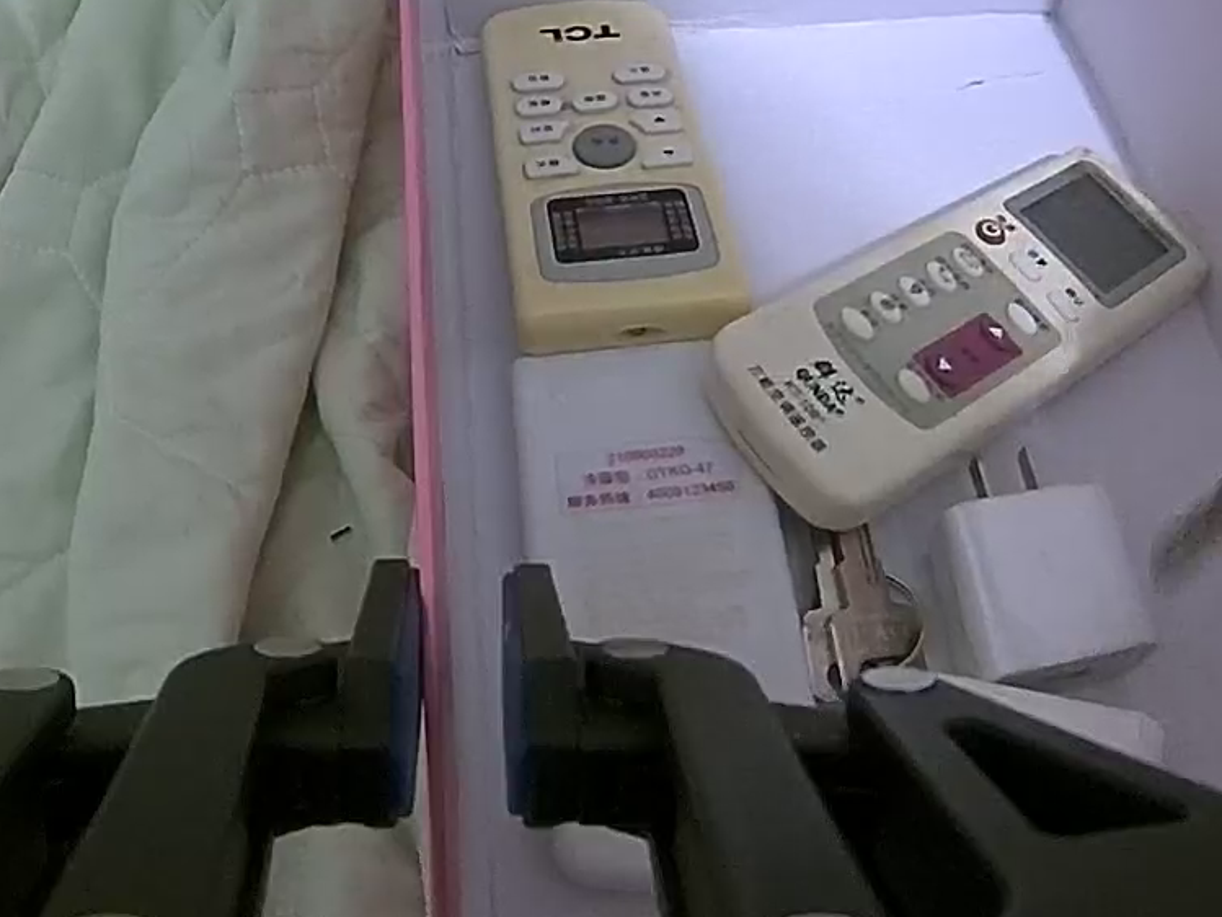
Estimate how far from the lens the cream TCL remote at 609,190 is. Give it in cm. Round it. Around 29 centimetres
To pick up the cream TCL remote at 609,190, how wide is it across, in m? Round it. Around 0.05 metres
